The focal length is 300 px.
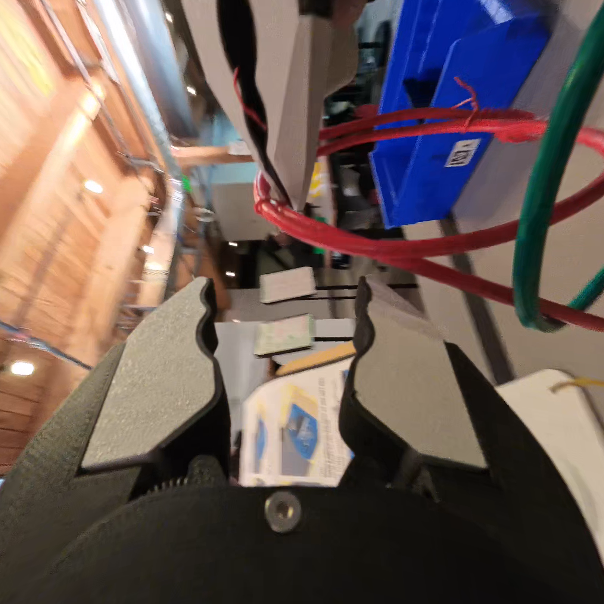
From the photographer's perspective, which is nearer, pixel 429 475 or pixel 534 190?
pixel 429 475

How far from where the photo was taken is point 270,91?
0.11m

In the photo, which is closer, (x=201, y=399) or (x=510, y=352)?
(x=201, y=399)

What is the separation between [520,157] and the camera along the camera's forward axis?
37.1 centimetres

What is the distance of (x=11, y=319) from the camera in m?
2.44

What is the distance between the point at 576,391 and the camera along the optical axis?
305 millimetres

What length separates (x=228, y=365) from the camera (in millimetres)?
4807

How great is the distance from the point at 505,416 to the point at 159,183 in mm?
5612

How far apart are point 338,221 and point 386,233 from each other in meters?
0.43

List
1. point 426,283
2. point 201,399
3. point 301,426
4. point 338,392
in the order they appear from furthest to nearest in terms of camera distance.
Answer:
point 426,283 → point 301,426 → point 338,392 → point 201,399

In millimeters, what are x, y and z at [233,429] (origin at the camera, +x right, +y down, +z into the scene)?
(-1011, 1871, 4304)

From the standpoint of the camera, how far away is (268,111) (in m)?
0.11

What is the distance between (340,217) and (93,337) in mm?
2757

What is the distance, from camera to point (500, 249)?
413 mm

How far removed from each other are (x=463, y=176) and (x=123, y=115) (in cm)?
478.6

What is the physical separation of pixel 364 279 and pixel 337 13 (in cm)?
9.7

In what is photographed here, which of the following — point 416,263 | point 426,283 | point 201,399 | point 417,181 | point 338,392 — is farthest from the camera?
point 426,283

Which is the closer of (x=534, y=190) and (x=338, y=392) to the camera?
(x=534, y=190)

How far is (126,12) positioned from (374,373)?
472.1 centimetres

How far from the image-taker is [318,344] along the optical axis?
15.535ft

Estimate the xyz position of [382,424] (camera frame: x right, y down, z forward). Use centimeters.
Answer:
(1.7, 2.7, 6.7)

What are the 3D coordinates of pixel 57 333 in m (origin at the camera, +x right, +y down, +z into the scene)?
(-2.486, 0.327, 2.915)

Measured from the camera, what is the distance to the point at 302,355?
13.898 ft
